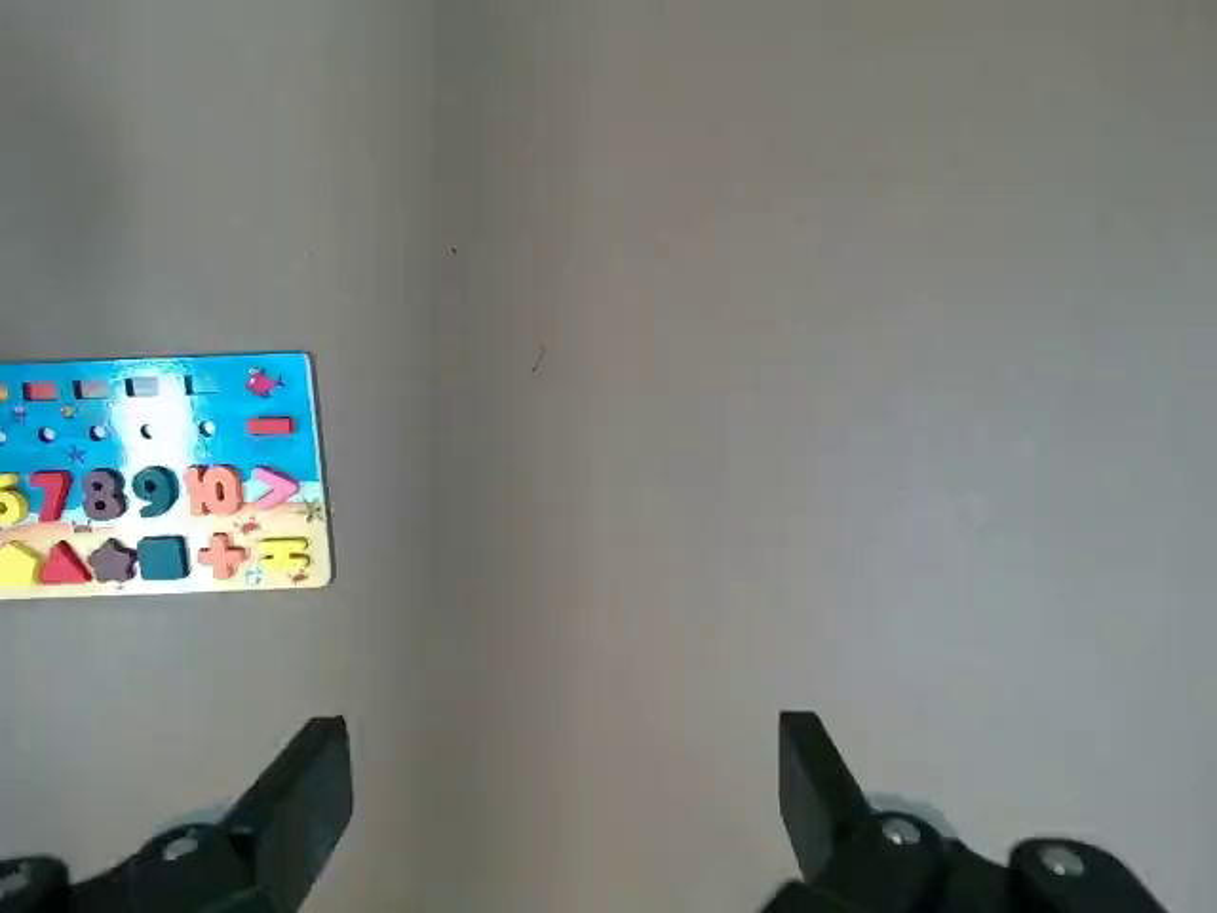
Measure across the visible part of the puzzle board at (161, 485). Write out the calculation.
True size ≈ 18.1 cm
Edges: (157, 357), (166, 593)
Apparent size = √((166 − 157)² + (593 − 357)²) = 236 px
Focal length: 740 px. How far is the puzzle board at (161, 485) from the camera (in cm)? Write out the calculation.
Depth = focal length × true size ÷ apparent size = 740 × 18.1 ÷ 236 = 56.8 cm
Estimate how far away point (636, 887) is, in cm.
60.3
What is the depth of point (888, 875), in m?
0.087
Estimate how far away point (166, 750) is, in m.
0.589
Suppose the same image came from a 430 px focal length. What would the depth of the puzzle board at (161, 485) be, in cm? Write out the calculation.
Depth = focal length × true size ÷ apparent size = 430 × 18.1 ÷ 236 = 33.0 cm
